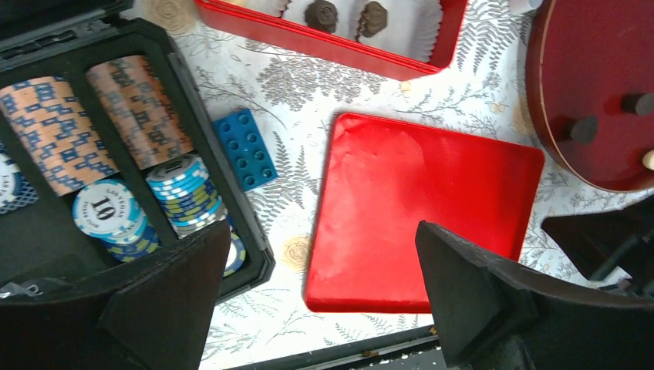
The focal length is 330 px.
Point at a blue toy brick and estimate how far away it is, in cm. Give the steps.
Position in the image: (246, 149)
Edge pixels: (230, 114), (260, 185)
Size in the image = √((260 - 230)² + (185 - 114)²) = 77 px
Physical size ≈ 6.3 cm
Depth = focal length · physical size / size in the image = 330 · 6.3 / 77 = 27.0 cm
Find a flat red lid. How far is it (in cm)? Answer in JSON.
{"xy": [432, 209], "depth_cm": 35.6}
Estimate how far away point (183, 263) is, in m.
0.101
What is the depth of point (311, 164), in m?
0.313
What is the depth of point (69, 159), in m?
0.203
